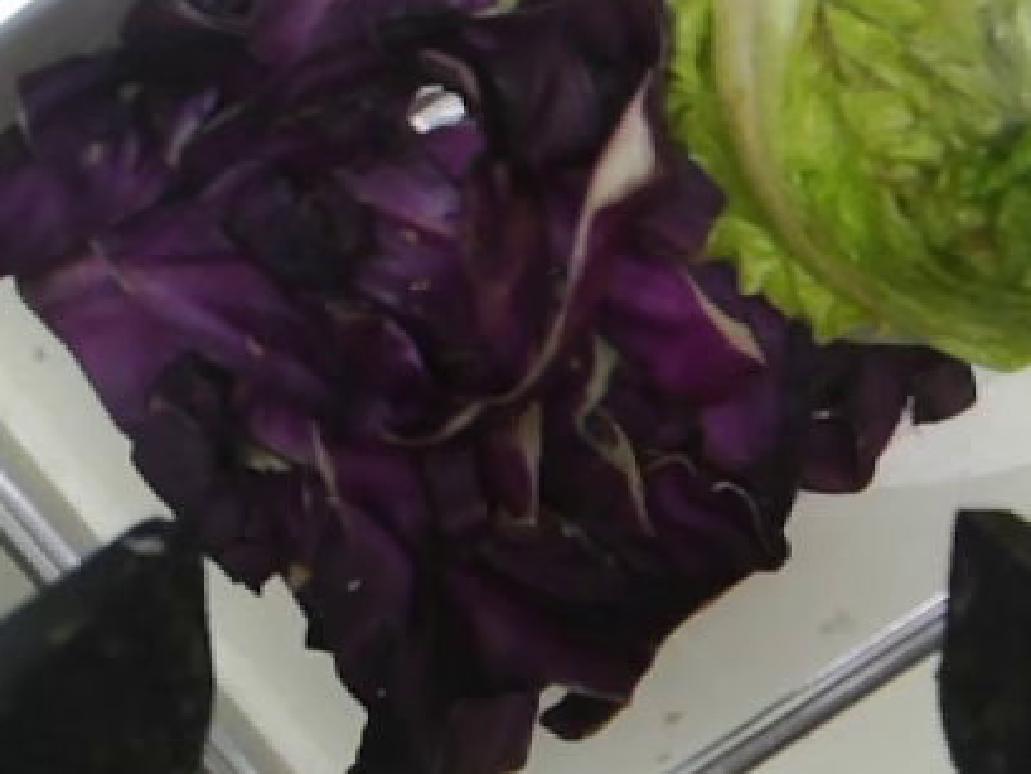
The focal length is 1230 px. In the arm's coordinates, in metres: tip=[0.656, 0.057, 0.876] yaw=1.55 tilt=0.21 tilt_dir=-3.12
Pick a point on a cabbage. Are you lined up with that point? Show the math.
Cabbage: pixel (444, 404)
Going straight down, the gripper lands at: (576, 425)
Error right in the image ≈ -0.019 m
Error up in the image ≈ 0.006 m
Image right, in the arm's axes = (cos(yaw), sin(yaw)) = (cos(1.55), sin(1.55)) = (0.021, 1.000)
Image up, in the arm's axes = (-sin(yaw), cos(yaw)) = (-1.000, 0.021)
Move = error right * image right + error up * image up = -0.019 * (0.021, 1.000) + 0.006 * (-1.000, 0.021) = (-0.006, -0.019) m
New position = tip + move = (0.656, 0.057) + (-0.006, -0.019) = (0.650, 0.038) m
Distance to move = sqrt((-0.006)^2 + (-0.019)^2) = 0.01992 m
Lined up (within 0.02 m)? 0.01992 < 0.02, so yes
